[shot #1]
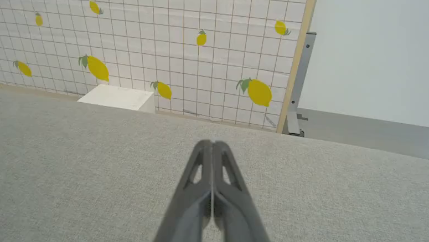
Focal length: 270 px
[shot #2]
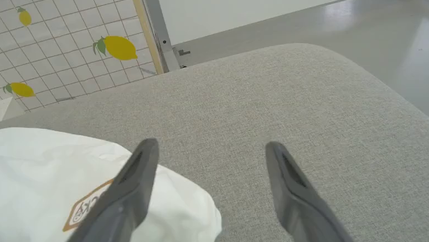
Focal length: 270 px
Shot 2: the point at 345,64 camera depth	38.4 cm.
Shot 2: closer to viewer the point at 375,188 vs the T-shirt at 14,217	The T-shirt at 14,217.
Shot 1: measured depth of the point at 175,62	90.7 cm.
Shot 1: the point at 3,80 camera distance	110.3 cm.
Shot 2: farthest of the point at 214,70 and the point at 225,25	The point at 225,25.
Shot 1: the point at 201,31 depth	83.5 cm.
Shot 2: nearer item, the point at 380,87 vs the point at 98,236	The point at 98,236.
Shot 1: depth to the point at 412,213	31.3 cm.
